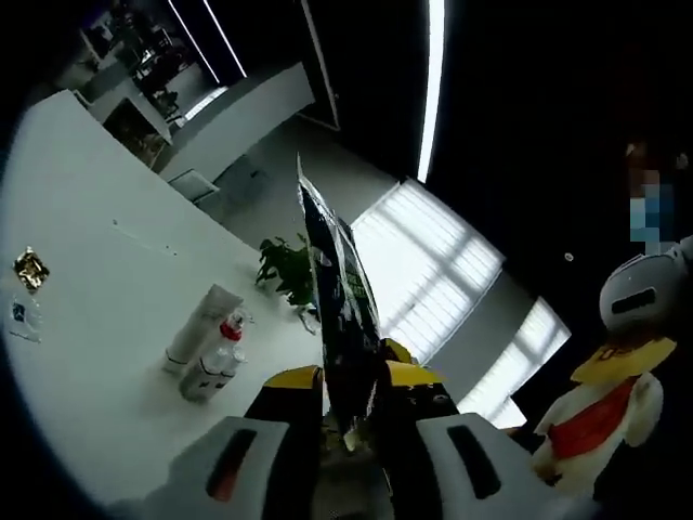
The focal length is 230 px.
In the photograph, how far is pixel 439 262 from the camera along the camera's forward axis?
2.609m

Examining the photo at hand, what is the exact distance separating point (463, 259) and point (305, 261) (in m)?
2.161

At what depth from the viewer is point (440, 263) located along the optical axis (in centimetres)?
260.4

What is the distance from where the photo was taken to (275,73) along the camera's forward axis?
6.808ft

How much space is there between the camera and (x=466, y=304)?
2.412 m

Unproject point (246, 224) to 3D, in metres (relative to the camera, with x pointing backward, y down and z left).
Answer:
(-2.942, -0.483, 1.474)

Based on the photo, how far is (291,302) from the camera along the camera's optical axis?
1.154 metres

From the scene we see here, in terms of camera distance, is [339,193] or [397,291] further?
[339,193]

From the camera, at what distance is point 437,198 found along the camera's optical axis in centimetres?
287.1

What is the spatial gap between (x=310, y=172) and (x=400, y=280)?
1949 millimetres

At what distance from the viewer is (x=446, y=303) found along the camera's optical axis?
8.036 feet

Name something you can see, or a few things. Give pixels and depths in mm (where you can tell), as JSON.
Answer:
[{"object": "red cap", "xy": [230, 329], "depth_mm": 306}, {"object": "white tube", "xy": [203, 324], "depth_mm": 258}, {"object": "potted plant", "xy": [286, 269], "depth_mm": 1027}, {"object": "dark printed flat pouch", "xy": [337, 284]}, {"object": "white table", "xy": [97, 218]}, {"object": "plush toy", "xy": [607, 401]}]

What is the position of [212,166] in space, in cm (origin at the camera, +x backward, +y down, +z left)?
(-242.6, -122.2, 182.6)

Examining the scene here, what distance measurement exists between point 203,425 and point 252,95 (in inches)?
121.01

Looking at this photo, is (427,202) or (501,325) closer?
(501,325)

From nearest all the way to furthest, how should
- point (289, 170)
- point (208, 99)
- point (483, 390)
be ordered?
point (483, 390)
point (289, 170)
point (208, 99)

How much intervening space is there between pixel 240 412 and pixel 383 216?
276.7 cm

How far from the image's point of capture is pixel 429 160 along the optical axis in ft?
7.212
